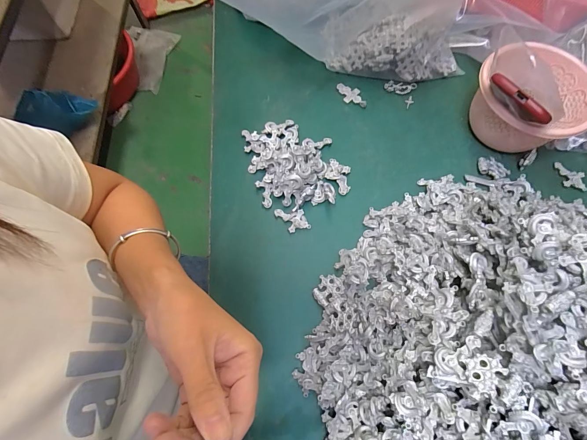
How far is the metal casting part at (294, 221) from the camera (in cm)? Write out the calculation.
Endpoints: (274, 211), (310, 227)
Physical size ≈ 5.5 cm
Apparent size = √((310 - 274)² + (227 - 211)²) = 39 px
Focal length ≈ 300 px
Depth = focal length × physical size / apparent size = 300 × 5.5 / 39 = 42.3 cm
